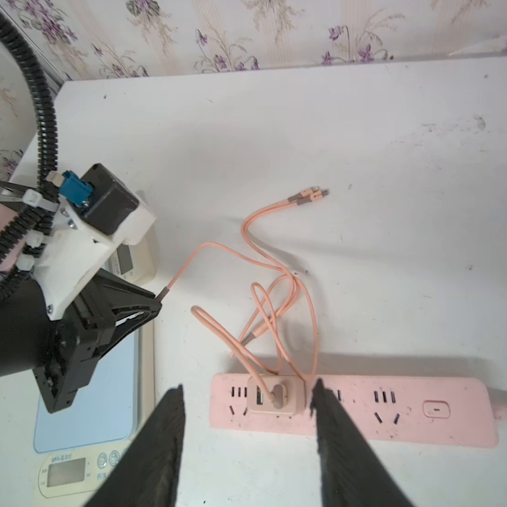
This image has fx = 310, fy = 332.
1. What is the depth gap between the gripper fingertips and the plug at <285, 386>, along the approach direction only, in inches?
5.1
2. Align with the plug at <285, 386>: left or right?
right
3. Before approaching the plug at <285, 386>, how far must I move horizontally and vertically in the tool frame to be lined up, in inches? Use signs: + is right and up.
[1.4, -6.0]
